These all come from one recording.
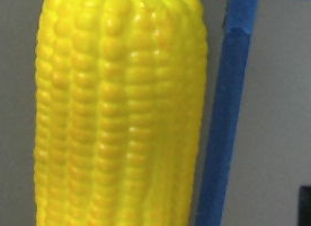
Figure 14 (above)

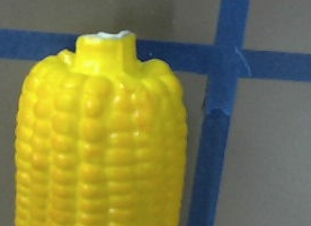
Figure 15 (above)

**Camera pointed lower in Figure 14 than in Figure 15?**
yes

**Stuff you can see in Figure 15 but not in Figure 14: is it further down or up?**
up

